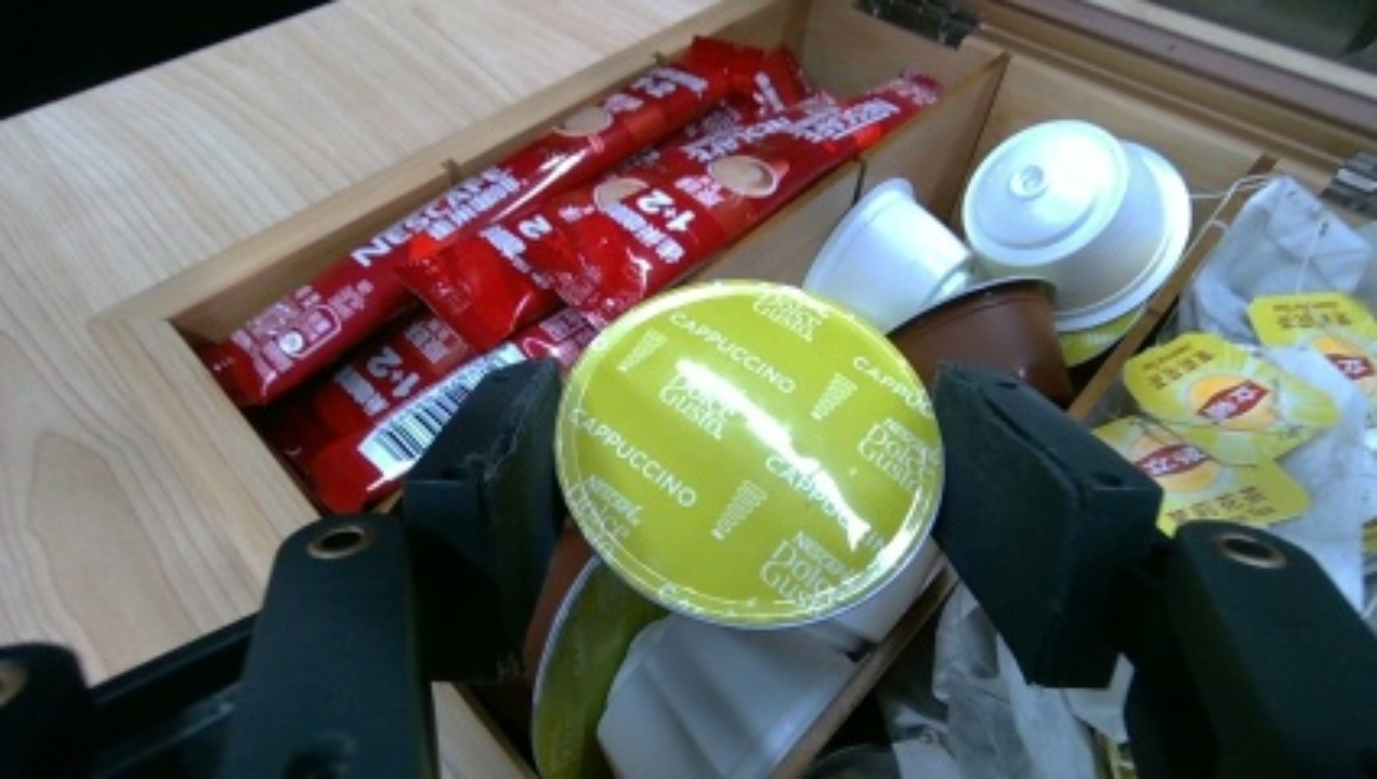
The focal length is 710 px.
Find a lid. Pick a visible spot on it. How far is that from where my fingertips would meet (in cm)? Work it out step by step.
Where the fingertips would meet: pixel (743, 430), depth ≈ 11.2 cm
Lid: pixel (748, 443), depth ≈ 8.3 cm
Forward = object depth − fingertip depth = 8.3 − 11.2 = -2.9 cm
Right of the fingertips ≈ -0.2 cm
Down from the fingertips ≈ 0.0 cm
Distance = √(forward² + right² + down²) = √((-2.9)² + (-0.2)² + 0.0²) = 2.9 cm
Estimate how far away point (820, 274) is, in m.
0.178
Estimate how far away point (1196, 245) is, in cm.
16.0
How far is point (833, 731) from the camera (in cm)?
10.1
